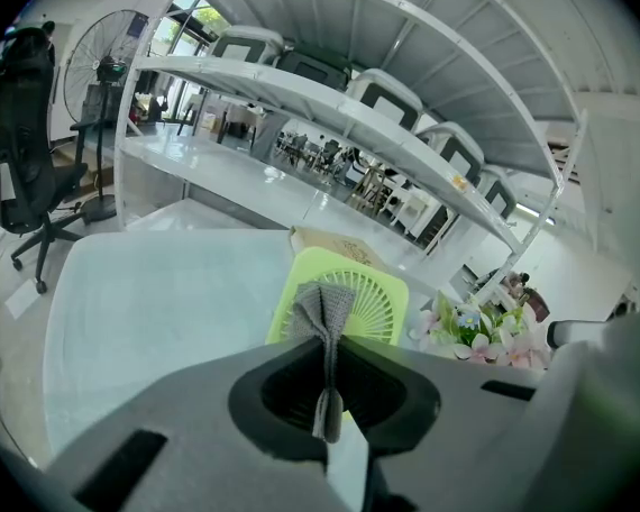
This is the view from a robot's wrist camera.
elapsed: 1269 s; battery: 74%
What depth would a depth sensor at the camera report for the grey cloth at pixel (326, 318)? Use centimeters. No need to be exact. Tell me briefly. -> It's roughly 10 cm from the lens.
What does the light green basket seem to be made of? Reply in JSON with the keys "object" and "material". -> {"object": "light green basket", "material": "plastic"}
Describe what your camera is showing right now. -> A gripper holds a grey cloth in front of a light green basket on a pale tabletop, with flowers to the right, and white shelving, an office chair and a large standing fan in the background.
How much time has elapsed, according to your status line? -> 1269 s
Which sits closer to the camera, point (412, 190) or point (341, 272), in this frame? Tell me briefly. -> Point (341, 272), I think.
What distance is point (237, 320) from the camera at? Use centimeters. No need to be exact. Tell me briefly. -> I'd estimate 19 cm.
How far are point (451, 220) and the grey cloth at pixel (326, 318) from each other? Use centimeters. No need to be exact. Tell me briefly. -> My estimate is 144 cm.
